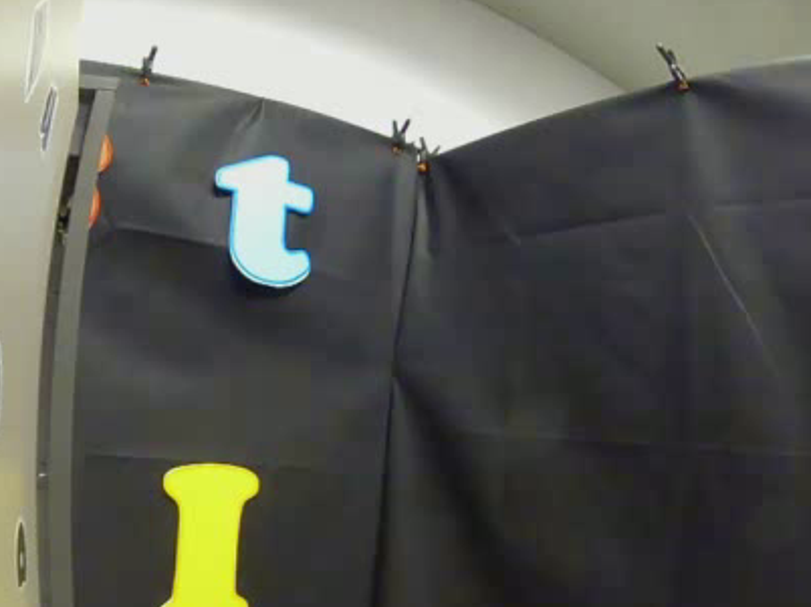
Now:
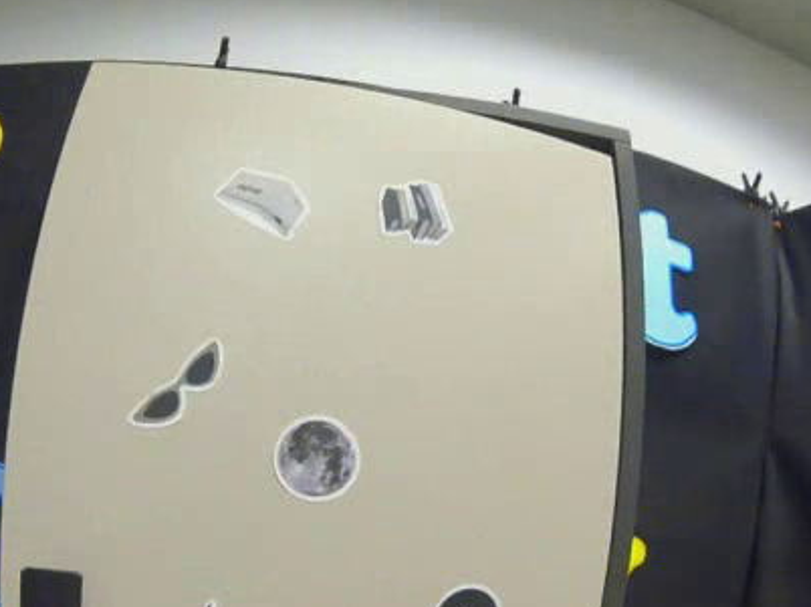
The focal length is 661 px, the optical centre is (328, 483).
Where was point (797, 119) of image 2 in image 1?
[469, 65]
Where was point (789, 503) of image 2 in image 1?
[414, 432]
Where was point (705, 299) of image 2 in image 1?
[326, 238]
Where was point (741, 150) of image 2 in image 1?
[399, 97]
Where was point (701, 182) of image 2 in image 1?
[340, 129]
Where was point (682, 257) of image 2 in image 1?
[302, 199]
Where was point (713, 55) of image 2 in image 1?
[395, 6]
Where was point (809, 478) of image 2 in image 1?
[432, 406]
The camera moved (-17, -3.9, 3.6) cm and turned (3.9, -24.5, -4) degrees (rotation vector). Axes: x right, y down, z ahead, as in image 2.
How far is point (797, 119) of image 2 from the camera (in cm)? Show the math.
Same point in image 1: (469, 65)
Lens distortion: too large to triangulate
Depth by eye ~ 103.4 cm
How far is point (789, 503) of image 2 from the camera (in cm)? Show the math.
Same point in image 1: (414, 432)
Lens distortion: too large to triangulate
Depth by eye ~ 89.7 cm
